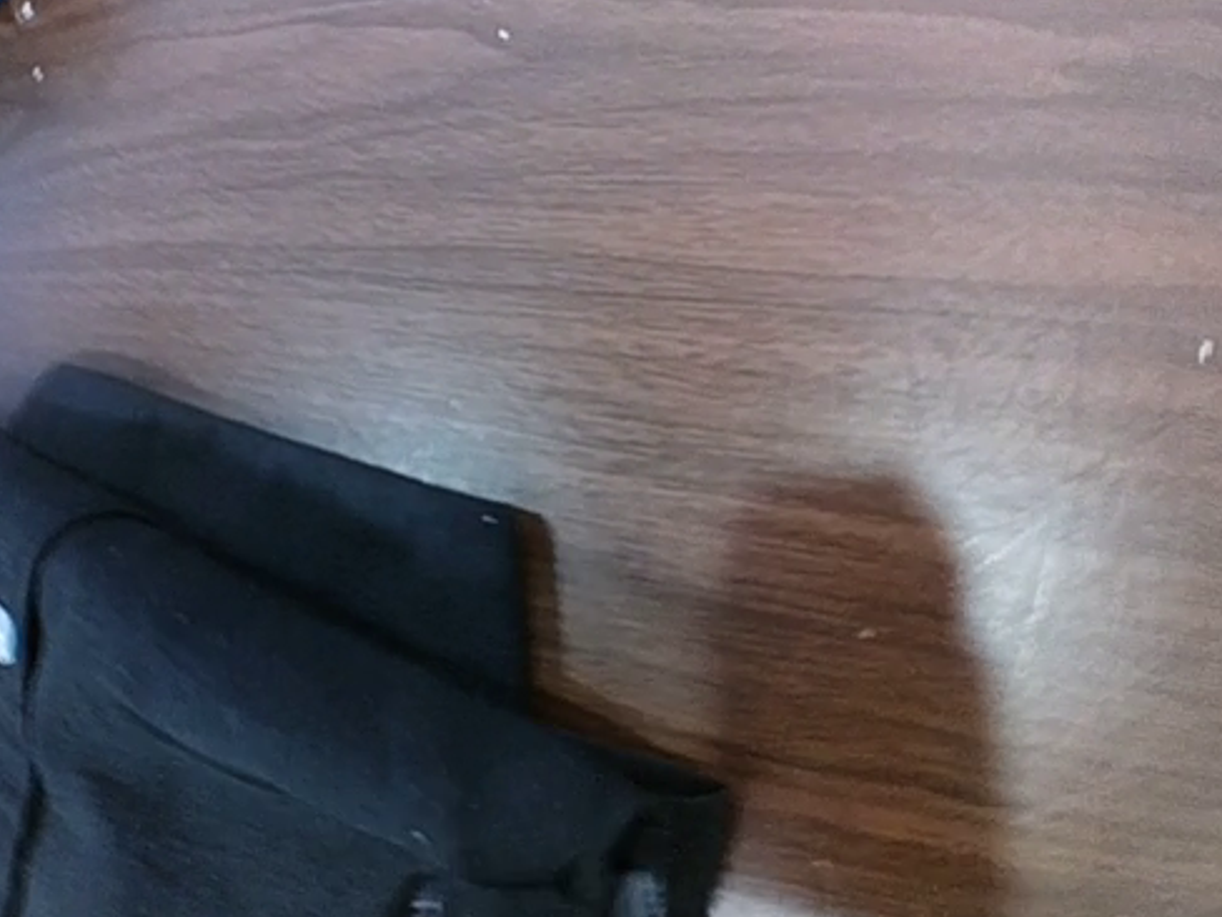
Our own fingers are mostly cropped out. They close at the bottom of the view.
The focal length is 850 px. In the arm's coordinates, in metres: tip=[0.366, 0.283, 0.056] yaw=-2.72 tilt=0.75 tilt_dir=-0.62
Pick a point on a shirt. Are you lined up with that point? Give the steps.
Shirt: at (211, 777)
Where the gripper would land if lowered straight down: (591, 879)
Error right in the picture: about -0.064 m
Error up in the picture: about 0.010 m
Picture right, in the arm's axes = (cos(yaw), sin(yaw)) = (cos(-2.72), sin(-2.72)) = (-0.912, -0.409)
Picture up, in the arm's axes = (-sin(yaw), cos(yaw)) = (0.409, -0.912)
Move = error right * picture right + error up * picture up = -0.064 * (-0.912, -0.409) + 0.010 * (0.409, -0.912) = (0.062, 0.017) m
New position = tip + move = (0.366, 0.283) + (0.062, 0.017) = (0.428, 0.300) m
Distance to move = sqrt(0.062^2 + 0.017^2) = 0.064 m
Lined up (within 0.02 m)? 0.064 >= 0.02, so no
